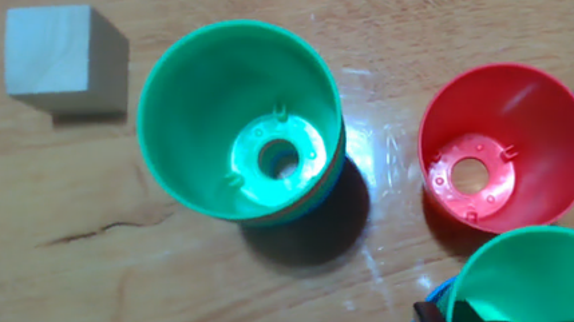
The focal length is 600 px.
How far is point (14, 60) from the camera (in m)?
0.33
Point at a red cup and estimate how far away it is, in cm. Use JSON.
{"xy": [507, 119], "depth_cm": 32.7}
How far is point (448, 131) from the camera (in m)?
0.34
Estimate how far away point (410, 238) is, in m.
0.35
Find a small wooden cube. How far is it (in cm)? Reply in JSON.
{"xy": [67, 46], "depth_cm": 32.7}
